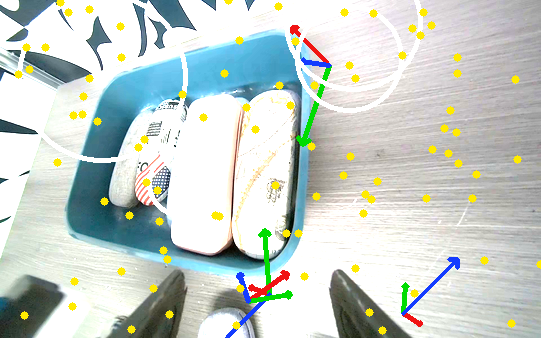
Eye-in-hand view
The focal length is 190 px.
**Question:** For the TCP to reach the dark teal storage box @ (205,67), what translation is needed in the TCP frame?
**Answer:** 8.2 centimetres left, 9.0 centimetres up and 24.0 centimetres forward

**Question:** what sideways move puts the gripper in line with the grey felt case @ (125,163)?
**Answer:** 21.8 centimetres left

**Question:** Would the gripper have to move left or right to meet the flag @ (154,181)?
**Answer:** left

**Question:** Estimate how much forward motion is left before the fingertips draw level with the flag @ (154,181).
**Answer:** 17.5 centimetres

